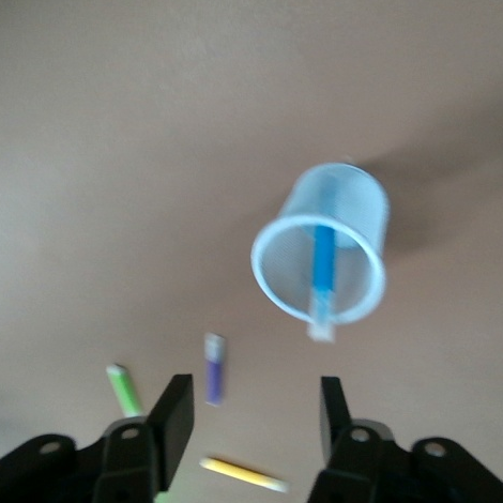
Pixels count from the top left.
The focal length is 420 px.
fingertips to the purple pen (millimetres): 354
